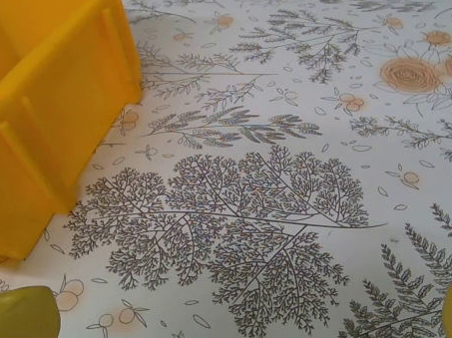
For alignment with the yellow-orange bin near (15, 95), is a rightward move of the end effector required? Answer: No
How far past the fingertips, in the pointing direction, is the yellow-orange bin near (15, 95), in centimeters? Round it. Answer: About 8 cm
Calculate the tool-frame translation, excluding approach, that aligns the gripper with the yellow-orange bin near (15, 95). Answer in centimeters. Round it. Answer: 9 cm left and 3 cm up
